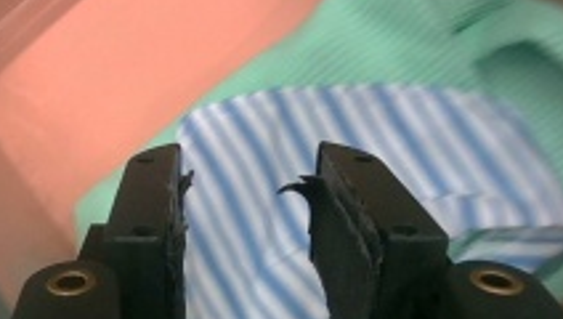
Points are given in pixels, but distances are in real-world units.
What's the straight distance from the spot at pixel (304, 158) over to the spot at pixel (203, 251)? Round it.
5 centimeters
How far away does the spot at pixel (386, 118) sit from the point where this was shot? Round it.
20 centimeters
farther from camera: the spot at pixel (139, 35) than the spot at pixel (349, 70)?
Yep
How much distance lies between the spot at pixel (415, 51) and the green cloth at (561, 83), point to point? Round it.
5 centimeters
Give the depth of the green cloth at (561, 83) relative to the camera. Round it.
20 centimeters
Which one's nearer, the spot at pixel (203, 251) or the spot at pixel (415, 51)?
The spot at pixel (203, 251)
